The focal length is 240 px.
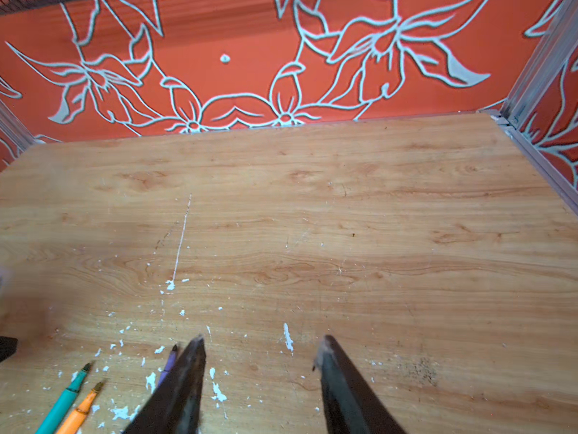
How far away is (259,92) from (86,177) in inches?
16.66

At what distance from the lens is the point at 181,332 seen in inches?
11.41

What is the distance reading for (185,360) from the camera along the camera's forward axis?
0.077m

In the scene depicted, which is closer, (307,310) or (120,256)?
(307,310)

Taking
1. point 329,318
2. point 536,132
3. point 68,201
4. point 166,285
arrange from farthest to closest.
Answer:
1. point 536,132
2. point 68,201
3. point 166,285
4. point 329,318

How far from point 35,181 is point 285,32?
631 mm

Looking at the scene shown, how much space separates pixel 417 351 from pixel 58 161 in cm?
79.7

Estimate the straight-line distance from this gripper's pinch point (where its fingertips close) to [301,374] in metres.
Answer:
0.200

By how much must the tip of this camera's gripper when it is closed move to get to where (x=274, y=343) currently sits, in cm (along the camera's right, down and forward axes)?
(-0.6, 8.7, 18.6)

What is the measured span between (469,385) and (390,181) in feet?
0.870

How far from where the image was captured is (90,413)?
244 millimetres

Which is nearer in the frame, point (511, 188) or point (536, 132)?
point (511, 188)

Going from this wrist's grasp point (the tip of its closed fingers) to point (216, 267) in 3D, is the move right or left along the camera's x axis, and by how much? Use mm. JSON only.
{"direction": "left", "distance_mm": 94}

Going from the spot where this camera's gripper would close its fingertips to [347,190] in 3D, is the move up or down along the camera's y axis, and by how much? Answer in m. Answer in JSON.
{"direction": "up", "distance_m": 0.090}

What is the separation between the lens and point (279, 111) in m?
0.559

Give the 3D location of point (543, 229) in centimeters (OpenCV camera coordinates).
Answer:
(32.5, 1.4, 35.4)

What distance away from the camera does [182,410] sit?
6.9 cm

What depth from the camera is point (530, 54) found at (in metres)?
0.480

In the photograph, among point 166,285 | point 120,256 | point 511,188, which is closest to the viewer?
point 166,285

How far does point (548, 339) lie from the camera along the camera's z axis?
0.911ft

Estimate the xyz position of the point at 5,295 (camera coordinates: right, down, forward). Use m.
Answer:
(-0.436, 0.113, 0.329)

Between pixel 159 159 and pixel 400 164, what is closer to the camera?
pixel 400 164

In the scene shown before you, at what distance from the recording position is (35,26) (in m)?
0.427

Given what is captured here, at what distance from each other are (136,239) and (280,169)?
276 millimetres

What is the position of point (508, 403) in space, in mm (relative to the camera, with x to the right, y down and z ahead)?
(194, 156, 247)

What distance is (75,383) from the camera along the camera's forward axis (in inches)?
9.95

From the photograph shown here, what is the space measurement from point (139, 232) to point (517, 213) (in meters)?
0.566
